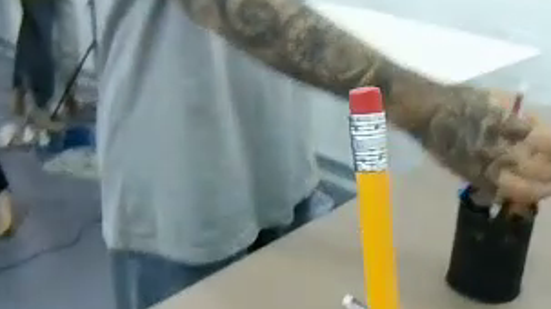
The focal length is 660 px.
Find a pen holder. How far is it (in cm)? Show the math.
Location: (491, 244)
Endpoints: (453, 242), (526, 257)
Size in pixels = √((526 - 453)² + (257 - 242)²) = 75 px
Actual size ≈ 7.5 cm
Depth = focal length × actual size / size in pixels = 660 × 7.5 / 75 = 66.0 cm
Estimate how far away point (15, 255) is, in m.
2.127
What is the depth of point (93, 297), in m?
1.992
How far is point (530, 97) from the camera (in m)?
2.227
